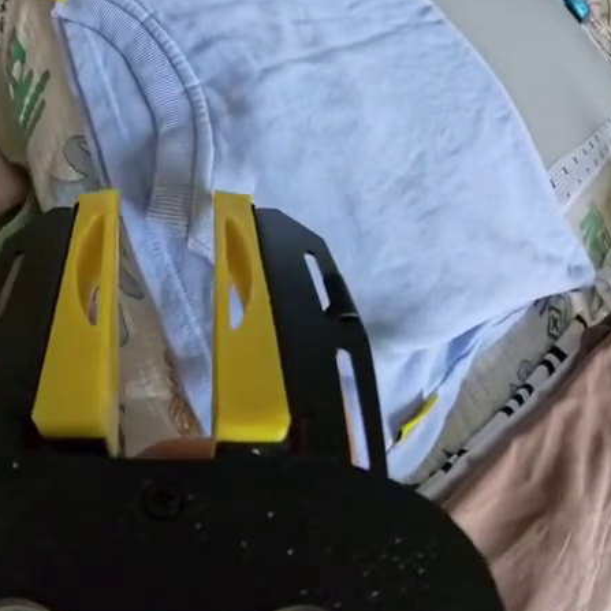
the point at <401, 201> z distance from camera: 266 mm.
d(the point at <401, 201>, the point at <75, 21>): 286 mm.
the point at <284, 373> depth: 76 mm.
